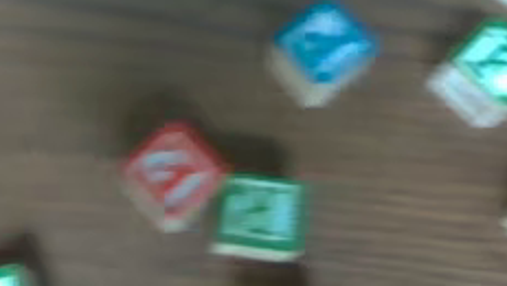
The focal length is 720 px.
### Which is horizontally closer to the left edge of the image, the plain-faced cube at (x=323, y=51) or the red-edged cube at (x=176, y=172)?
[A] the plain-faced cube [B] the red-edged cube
B

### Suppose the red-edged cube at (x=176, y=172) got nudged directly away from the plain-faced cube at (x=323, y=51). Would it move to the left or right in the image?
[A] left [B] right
A

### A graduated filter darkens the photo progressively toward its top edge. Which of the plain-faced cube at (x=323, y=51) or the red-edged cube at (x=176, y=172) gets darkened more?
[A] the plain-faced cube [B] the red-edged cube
A

